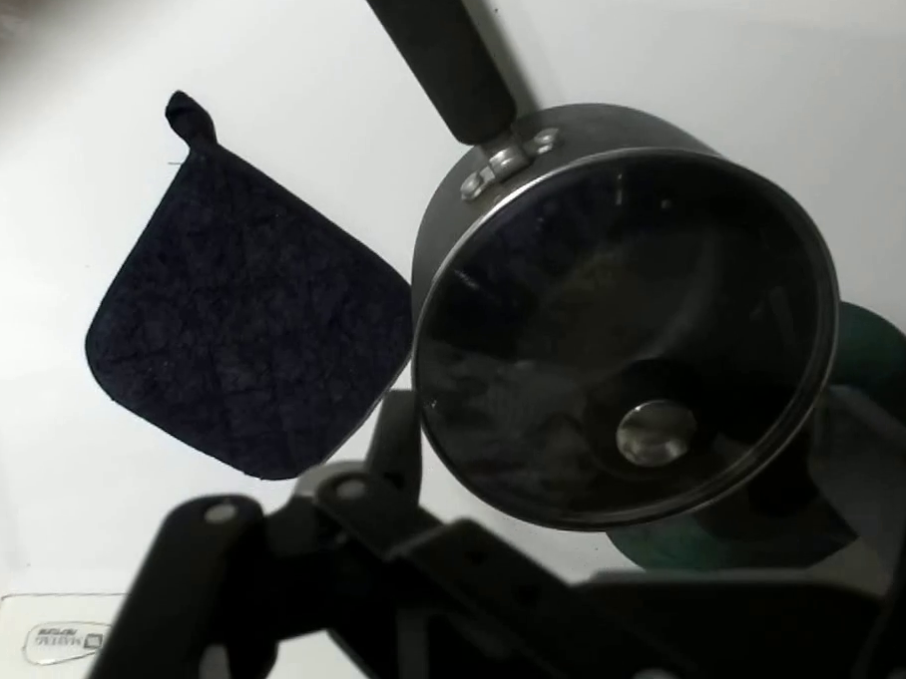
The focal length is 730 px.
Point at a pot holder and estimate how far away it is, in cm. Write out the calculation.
Pixel: (249, 343)
Edge pixels: (139, 238), (359, 423)
Span in pixels = sqrt((359 - 139)**2 + (423 - 238)**2) = 287 px
Real span ~ 16.2 cm
Distance = focal length * real span / span in pixels = 730 * 16.2 / 287 = 41.2 cm
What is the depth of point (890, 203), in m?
0.437
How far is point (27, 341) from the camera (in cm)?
41.3
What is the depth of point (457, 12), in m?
0.249
